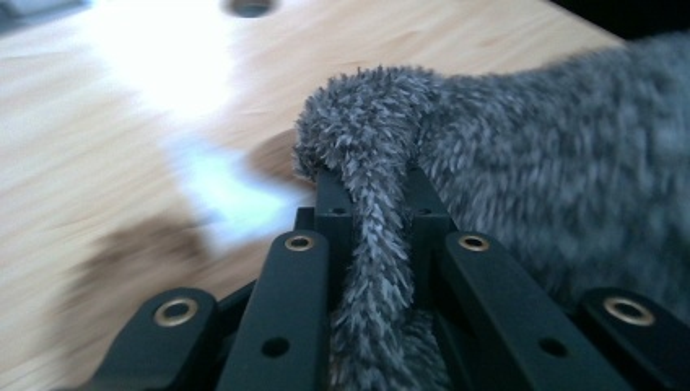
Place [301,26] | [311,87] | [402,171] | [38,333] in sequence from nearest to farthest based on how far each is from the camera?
1. [402,171]
2. [38,333]
3. [311,87]
4. [301,26]

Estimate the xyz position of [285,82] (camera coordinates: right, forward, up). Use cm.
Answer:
(-4.9, 29.2, 9.4)

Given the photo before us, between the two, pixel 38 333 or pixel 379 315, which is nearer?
pixel 379 315

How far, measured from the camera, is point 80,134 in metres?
0.255

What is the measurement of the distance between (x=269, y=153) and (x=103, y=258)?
0.121 m

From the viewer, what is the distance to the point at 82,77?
28.4cm

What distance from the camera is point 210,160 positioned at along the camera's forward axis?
24.8cm

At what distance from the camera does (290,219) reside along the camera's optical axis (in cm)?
22.7

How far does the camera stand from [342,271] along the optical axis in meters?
0.088

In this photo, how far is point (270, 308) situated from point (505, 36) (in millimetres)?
370

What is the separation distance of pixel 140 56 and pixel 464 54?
0.937ft

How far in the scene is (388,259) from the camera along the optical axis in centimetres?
8.3

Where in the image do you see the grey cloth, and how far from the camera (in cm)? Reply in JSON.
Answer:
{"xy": [383, 245], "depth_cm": 8.4}

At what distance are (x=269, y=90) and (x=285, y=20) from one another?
96mm

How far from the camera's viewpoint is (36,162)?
9.48 inches

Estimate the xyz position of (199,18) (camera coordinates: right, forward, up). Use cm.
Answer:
(-13.7, 33.0, 16.7)

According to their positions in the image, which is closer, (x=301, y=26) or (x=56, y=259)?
(x=56, y=259)

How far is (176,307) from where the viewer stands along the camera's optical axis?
0.063 metres
